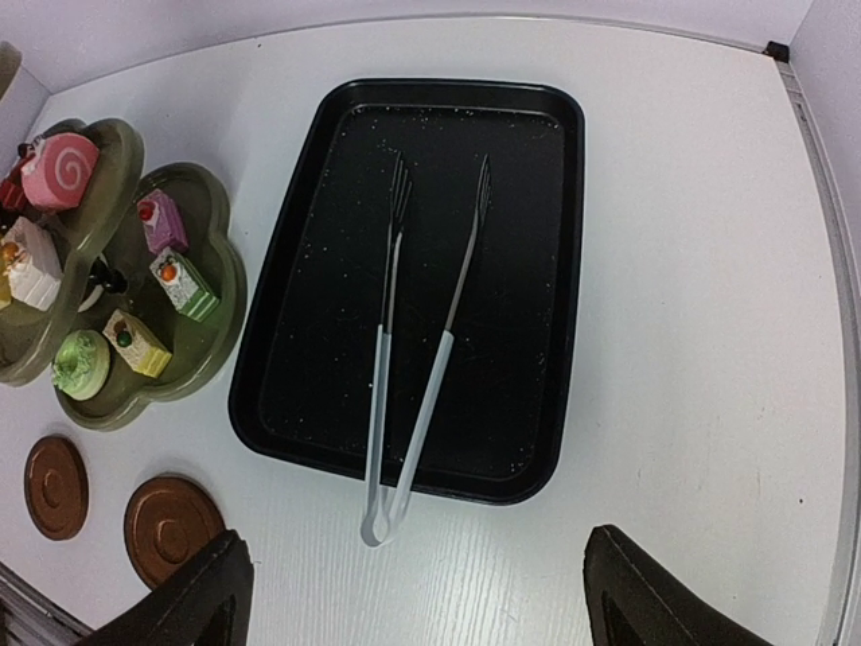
Prompt: Would lifting the brown coaster at (x=171, y=517) straight up in the picture leave it on the left side of the image?
A) no B) yes
Response: B

Prompt: Turn this picture through a full turn: is the brown coaster at (x=171, y=517) then on the right or left of it?
A) right B) left
Response: B

